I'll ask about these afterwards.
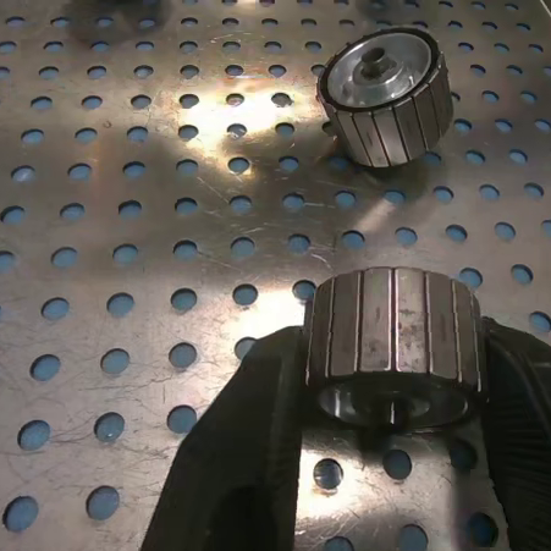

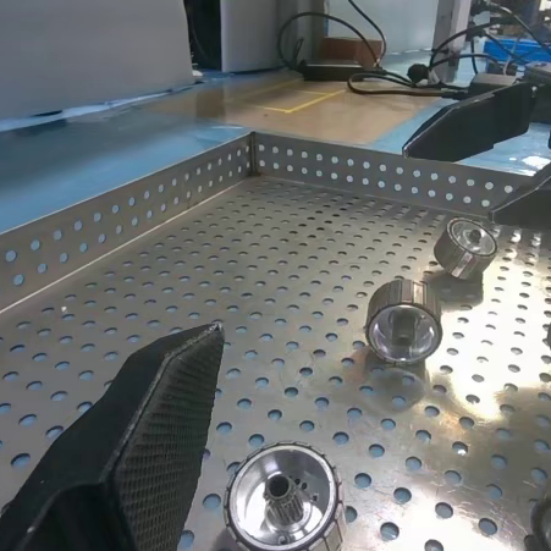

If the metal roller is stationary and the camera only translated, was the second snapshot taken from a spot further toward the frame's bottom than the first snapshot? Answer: no
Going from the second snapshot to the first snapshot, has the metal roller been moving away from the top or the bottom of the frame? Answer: the bottom
